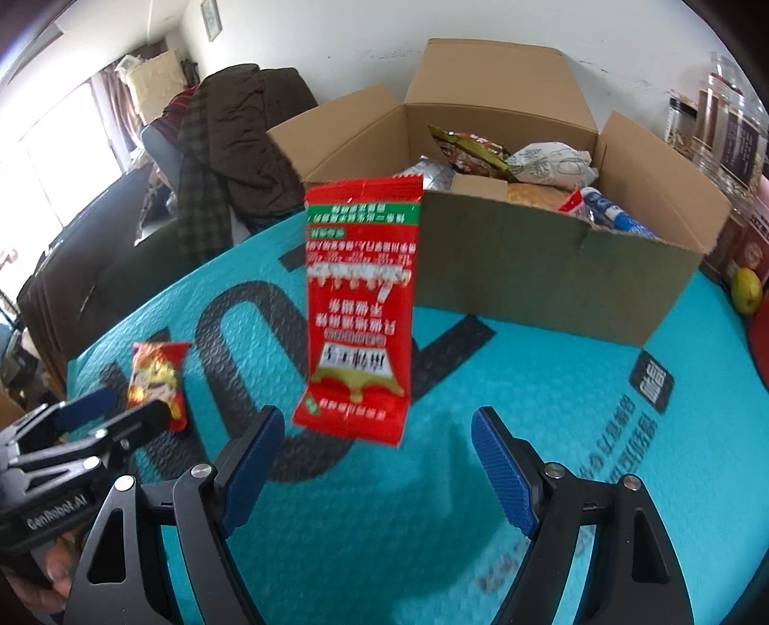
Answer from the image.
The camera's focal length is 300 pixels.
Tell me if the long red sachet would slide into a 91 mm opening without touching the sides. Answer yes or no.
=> yes
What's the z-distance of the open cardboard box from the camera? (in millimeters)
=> roughly 129 mm
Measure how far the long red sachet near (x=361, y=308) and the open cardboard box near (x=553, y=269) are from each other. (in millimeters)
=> roughly 99 mm
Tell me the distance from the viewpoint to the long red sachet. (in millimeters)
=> roughly 138 mm
